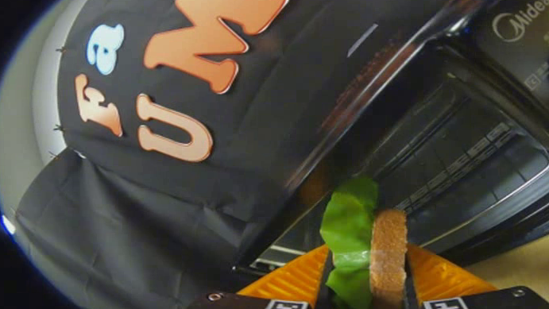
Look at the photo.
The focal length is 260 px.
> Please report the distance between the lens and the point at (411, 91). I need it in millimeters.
91 mm from the camera.
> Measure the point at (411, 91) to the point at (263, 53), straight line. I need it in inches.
Approximately 20.4 in.
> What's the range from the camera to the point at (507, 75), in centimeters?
Estimated at 6.8 cm.
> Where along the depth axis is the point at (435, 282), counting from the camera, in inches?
It's about 3.1 in away.
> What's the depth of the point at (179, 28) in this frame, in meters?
Looks like 0.531 m.
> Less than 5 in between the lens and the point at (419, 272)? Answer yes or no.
Yes
